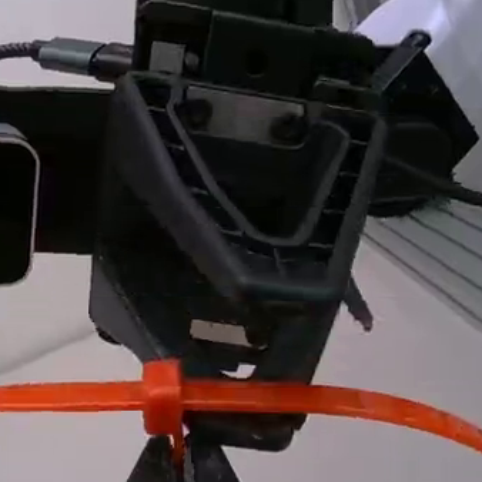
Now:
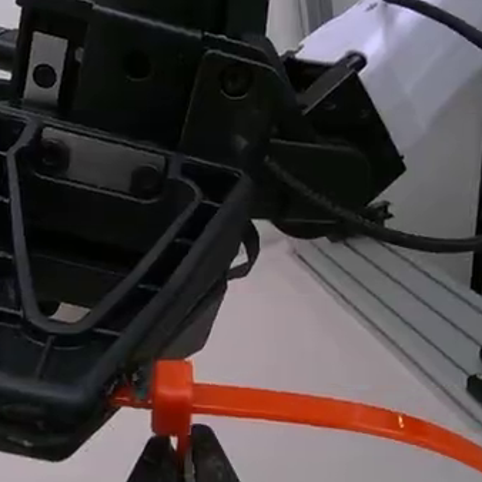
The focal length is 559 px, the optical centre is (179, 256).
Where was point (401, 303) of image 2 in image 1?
[478, 273]
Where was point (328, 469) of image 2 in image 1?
[415, 443]
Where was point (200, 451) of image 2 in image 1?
on the gripper
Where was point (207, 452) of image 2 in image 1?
on the gripper
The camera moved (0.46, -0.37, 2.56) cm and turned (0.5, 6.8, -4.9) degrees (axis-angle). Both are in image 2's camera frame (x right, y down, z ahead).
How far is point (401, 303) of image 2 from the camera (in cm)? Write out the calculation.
Match in image 1: (478, 273)
Lens distortion: small
Without the rotation = (478, 273) rotated by (-0.5, -6.8, 4.9) degrees = (395, 298)
Disparity in x = 395 - 401 = -6 px, too small to triangulate
Depth by eye ≈ 70.8 cm
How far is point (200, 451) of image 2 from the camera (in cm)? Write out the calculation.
Match in image 1: it moves with the camera, so can't triangulate
Depth by eye ≈ 8.1 cm
